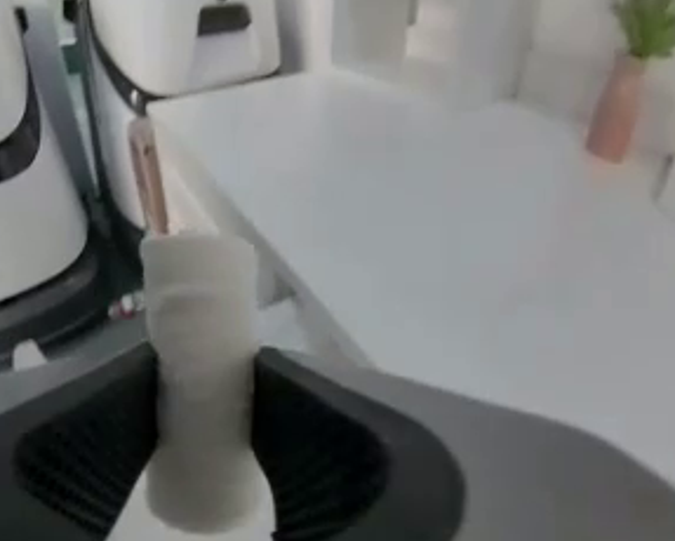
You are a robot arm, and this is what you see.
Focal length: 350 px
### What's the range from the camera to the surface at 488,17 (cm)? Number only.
44.2

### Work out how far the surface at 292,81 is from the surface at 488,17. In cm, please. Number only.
34.1

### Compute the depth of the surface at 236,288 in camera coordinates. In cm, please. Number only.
10.3

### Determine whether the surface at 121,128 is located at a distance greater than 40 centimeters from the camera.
yes

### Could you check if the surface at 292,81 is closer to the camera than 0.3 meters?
no

